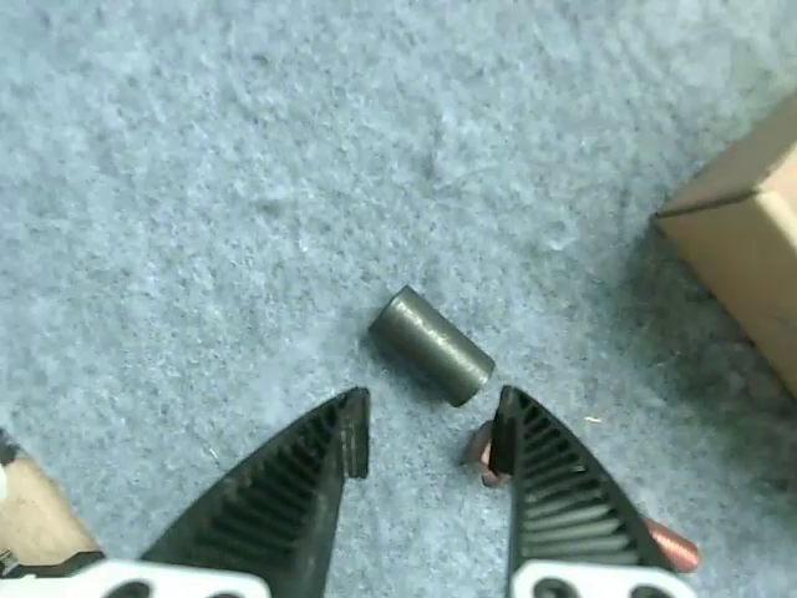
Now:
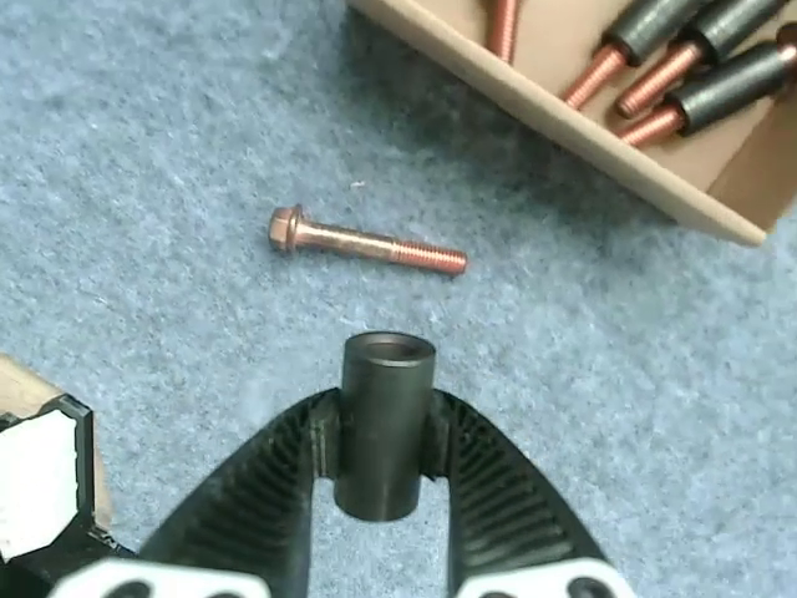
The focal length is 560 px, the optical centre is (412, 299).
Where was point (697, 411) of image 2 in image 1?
out of view
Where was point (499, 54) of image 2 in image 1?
out of view
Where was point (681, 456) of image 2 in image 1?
out of view
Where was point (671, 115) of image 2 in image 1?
out of view
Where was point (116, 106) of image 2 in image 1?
[339, 235]
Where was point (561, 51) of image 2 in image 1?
out of view
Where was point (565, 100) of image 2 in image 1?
out of view
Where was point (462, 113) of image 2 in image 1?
[742, 379]
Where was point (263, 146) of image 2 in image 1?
[494, 337]
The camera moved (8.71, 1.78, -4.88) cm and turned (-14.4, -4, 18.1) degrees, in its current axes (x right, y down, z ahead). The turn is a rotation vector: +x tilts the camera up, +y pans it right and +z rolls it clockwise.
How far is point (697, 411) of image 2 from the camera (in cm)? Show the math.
In image 1: out of view, so can't triangulate
Depth by eye ≈ 23.9 cm
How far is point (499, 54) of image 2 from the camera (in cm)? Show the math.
In image 1: out of view, so can't triangulate
Depth by eye ≈ 18.9 cm
